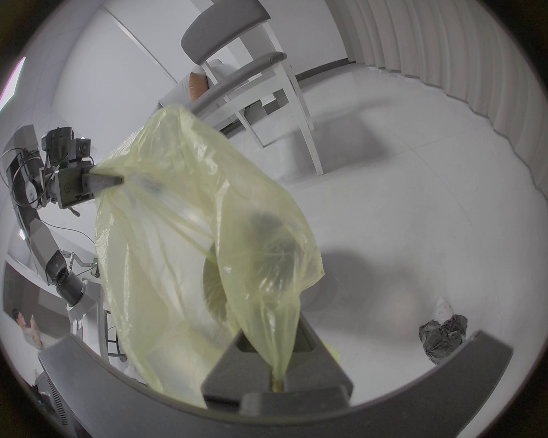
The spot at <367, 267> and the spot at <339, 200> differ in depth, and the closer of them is the spot at <367, 267>.
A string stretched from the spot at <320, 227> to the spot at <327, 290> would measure 19.8 cm.
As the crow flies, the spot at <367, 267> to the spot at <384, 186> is 27.9 cm.
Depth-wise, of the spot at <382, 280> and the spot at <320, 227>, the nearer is the spot at <382, 280>.
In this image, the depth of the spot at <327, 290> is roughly 36.9 cm.
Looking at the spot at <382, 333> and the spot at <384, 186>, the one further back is the spot at <384, 186>.
